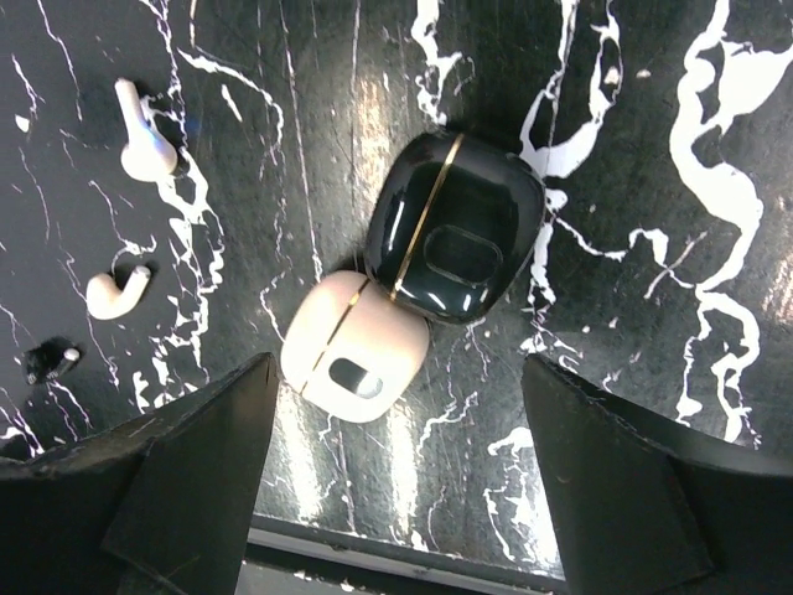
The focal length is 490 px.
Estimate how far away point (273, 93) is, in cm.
14.8
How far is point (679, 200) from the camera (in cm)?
13.1
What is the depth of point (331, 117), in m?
0.147
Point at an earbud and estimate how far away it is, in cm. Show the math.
Location: (108, 303)
Edge pixels: (85, 300), (145, 288)
Span in the image = √((145 - 85)² + (300 - 288)²) = 61 px
True span ≈ 2.5 cm
Depth = focal length × true span / span in the image = 490 × 2.5 / 61 = 20.1 cm
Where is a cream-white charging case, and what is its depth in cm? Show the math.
Location: (353, 352)
Edge pixels: (299, 311), (406, 388)
Span in the image = √((406 - 299)² + (388 - 311)²) = 132 px
True span ≈ 4.3 cm
Depth = focal length × true span / span in the image = 490 × 4.3 / 132 = 16.0 cm
